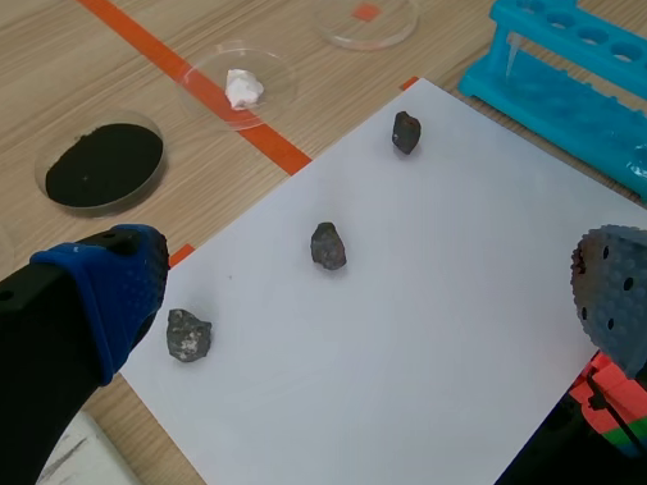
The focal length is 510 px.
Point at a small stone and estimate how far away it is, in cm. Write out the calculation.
Pixel: (188, 334)
Endpoints: (187, 361), (190, 313)
Span in pixels = sqrt((190 - 187)^2 + (361 - 313)^2) = 48 px
Actual span: about 2.6 cm
Distance = focal length * actual span / span in pixels = 510 * 2.6 / 48 = 27.6 cm
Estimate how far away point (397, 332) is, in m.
0.282
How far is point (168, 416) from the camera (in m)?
0.260
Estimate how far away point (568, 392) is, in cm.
26.5
